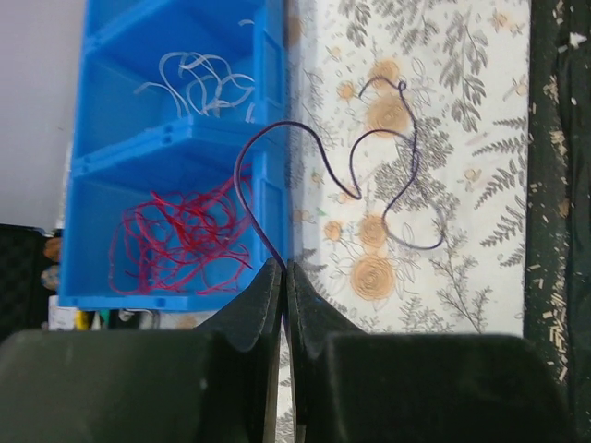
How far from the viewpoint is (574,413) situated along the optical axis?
23.8 cm

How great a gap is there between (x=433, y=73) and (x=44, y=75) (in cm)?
66.6

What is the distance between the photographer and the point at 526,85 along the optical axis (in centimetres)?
27.3

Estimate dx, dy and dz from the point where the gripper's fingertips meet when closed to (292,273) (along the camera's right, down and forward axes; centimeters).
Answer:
(0.3, -0.2, -2.7)

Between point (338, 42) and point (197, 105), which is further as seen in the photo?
point (197, 105)

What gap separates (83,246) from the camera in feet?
1.32

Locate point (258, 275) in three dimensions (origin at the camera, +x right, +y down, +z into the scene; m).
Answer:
(-0.010, 0.017, 0.122)

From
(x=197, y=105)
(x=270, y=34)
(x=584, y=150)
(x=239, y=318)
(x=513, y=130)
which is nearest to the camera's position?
(x=239, y=318)

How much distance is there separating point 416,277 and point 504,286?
2.48 inches

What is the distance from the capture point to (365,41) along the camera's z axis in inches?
13.92

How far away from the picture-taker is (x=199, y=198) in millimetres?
437

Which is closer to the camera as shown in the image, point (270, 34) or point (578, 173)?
point (578, 173)

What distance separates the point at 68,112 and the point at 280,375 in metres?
0.75

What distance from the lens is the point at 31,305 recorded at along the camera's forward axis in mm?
562

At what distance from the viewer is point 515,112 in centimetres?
27.5

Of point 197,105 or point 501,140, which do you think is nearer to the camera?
point 501,140

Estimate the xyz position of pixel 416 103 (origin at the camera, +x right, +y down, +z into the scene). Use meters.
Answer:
(0.113, -0.107, 0.317)

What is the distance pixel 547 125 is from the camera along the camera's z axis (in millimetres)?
265

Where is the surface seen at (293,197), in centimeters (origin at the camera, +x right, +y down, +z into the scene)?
(0.5, -2.8, 37.4)

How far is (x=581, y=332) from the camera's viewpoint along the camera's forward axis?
0.24 m

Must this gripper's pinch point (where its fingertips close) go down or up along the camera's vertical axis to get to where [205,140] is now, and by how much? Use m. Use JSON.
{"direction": "up", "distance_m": 0.090}

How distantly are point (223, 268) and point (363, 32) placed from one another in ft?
0.94

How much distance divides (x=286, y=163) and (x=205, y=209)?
0.386 feet

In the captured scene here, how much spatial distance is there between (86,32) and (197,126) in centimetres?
26.2

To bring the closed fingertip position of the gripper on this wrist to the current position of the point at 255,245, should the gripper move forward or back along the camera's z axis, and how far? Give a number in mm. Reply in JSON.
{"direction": "forward", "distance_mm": 173}

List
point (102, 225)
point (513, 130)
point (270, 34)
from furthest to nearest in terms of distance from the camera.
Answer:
point (102, 225) > point (270, 34) > point (513, 130)

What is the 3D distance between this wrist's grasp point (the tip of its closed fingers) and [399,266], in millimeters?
185
